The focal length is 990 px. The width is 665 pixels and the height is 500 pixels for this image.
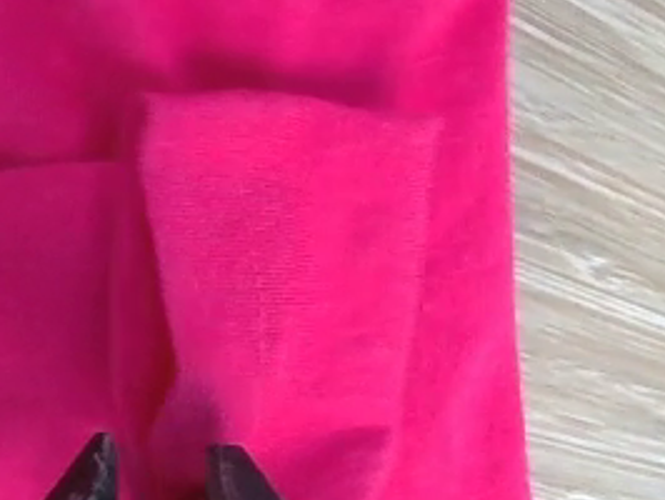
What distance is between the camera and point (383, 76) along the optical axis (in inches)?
6.48

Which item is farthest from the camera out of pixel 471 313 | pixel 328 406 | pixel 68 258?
pixel 471 313

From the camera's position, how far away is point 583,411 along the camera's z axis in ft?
0.753

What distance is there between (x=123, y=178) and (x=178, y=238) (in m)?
0.012

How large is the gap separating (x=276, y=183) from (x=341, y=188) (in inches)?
0.48

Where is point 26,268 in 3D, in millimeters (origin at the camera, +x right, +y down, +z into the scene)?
(-46, 3, 144)

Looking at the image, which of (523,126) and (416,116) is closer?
(416,116)

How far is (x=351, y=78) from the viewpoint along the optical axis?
0.528 ft

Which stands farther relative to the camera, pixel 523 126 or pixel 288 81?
pixel 523 126

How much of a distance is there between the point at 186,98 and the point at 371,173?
1.35 inches

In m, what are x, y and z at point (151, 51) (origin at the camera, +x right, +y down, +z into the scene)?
(-0.026, -0.028, 0.142)

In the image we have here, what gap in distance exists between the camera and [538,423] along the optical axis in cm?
22.3

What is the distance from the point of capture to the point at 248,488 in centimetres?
11.9

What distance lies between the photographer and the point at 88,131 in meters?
0.145

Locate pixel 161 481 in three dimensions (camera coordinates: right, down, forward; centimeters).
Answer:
(-2.7, 3.7, 15.2)

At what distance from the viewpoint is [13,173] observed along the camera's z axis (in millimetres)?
140

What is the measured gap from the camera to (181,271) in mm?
146

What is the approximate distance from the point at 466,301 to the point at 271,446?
50mm

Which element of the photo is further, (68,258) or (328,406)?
(328,406)

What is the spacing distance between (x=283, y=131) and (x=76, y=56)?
0.107ft

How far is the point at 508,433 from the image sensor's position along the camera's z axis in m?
0.207

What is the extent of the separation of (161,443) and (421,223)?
0.057 meters

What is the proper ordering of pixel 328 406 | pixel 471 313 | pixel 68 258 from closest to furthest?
pixel 68 258 → pixel 328 406 → pixel 471 313
